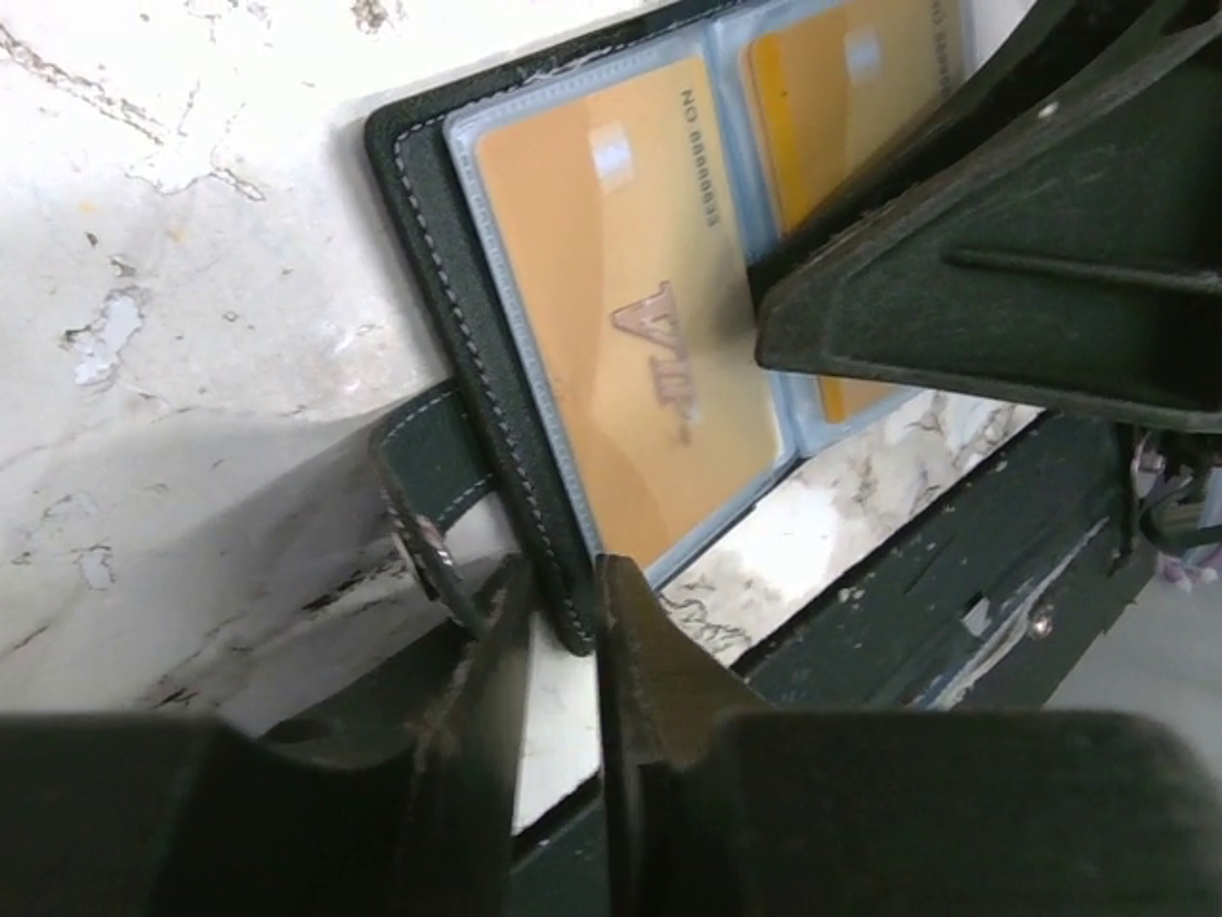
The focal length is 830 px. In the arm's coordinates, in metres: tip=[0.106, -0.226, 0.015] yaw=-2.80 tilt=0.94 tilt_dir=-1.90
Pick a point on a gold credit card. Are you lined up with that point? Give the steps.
Gold credit card: at (852, 71)
Going straight down, the gripper lands at: (558, 569)
Offset right in the picture ≈ 0.076 m
Offset up in the picture ≈ 0.097 m
Picture right, in the arm's axes = (cos(yaw), sin(yaw)) = (cos(-2.80), sin(-2.80)) = (-0.942, -0.335)
Picture up, in the arm's axes = (-sin(yaw), cos(yaw)) = (0.335, -0.942)
Move = offset right × picture right + offset up × picture up = 0.076 × (-0.942, -0.335) + 0.097 × (0.335, -0.942) = (-0.039, -0.117) m
Target = tip + move = (0.106, -0.226) + (-0.039, -0.117) = (0.067, -0.343) m
Length of the move = √((-0.039)² + (-0.117)²) = 0.123 m
Lined up (within 0.02 m)? 0.123 ≥ 0.02, so no
